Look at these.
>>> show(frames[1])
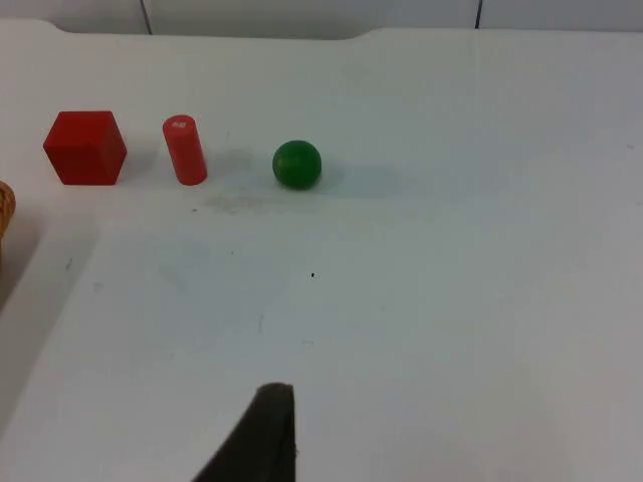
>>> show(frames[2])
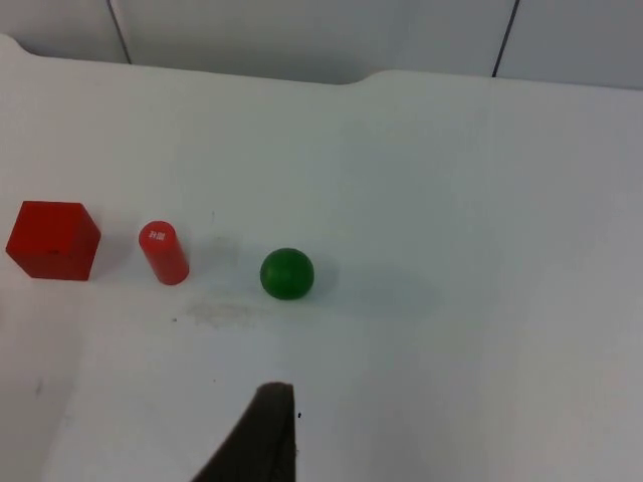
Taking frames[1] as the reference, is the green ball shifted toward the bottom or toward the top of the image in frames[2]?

toward the bottom

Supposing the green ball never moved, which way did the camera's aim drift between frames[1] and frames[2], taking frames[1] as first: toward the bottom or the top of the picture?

the top

